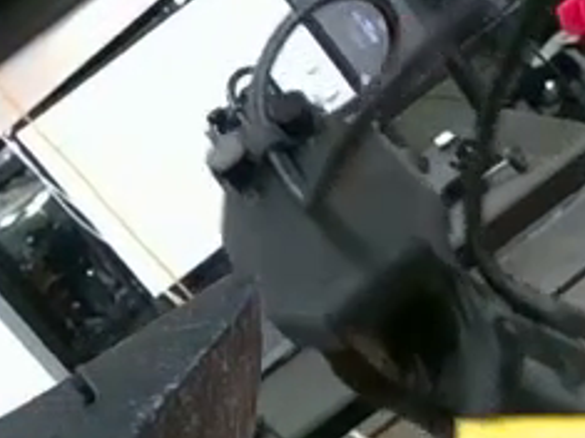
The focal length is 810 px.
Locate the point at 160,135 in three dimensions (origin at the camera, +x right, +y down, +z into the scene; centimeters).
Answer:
(-55.7, -36.3, 353.5)

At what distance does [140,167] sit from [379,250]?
341.0 centimetres

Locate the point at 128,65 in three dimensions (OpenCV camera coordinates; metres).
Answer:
(-0.694, -0.660, 3.513)

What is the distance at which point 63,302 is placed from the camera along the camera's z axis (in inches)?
147.45

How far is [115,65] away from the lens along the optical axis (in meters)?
3.520

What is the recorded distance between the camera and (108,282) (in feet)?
12.117

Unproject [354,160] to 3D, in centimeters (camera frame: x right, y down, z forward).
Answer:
(1.9, -1.8, 24.1)

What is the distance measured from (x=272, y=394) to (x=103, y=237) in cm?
249.6

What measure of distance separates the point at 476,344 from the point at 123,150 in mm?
3426

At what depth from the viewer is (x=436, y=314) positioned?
250 mm

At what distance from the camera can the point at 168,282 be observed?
3.626 meters

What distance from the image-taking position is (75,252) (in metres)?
3.701

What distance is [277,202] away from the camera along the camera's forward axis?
0.246 m

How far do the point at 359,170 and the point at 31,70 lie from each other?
3.627m

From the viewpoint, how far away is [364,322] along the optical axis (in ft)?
0.773

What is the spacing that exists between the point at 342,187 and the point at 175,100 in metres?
3.345

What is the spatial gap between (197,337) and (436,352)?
183 mm

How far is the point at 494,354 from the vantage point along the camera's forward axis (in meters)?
0.241
